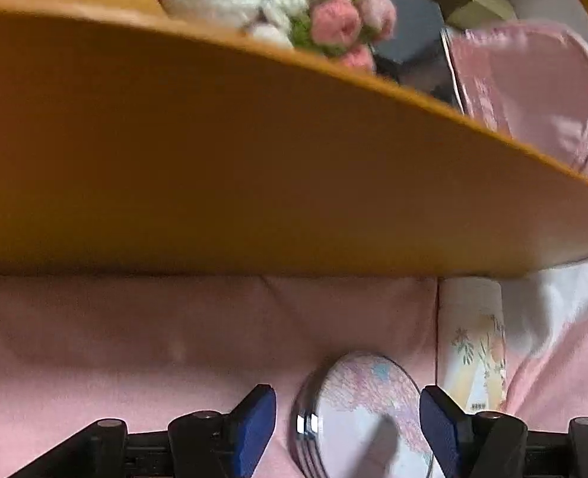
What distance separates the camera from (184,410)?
0.433 ft

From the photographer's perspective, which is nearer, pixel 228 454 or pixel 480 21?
pixel 228 454

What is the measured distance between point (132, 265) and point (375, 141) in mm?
91

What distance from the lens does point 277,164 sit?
80 mm

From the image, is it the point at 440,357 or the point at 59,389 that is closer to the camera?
the point at 59,389

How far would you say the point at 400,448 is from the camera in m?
0.158

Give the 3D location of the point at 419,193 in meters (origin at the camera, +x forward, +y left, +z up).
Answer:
(0.100, -0.029, 0.011)

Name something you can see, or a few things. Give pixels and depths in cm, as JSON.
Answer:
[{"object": "round compact", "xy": [366, 442], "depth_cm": 15.1}]

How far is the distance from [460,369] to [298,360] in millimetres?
97

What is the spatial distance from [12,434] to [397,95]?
12.8 cm

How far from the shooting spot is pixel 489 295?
228 millimetres

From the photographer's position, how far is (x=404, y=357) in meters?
0.199

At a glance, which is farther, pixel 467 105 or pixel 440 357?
pixel 440 357

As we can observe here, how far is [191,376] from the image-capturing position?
139 millimetres

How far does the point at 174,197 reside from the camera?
89mm

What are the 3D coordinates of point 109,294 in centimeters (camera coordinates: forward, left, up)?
(13.7, 6.1, -1.7)

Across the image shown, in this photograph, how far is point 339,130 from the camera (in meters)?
0.070
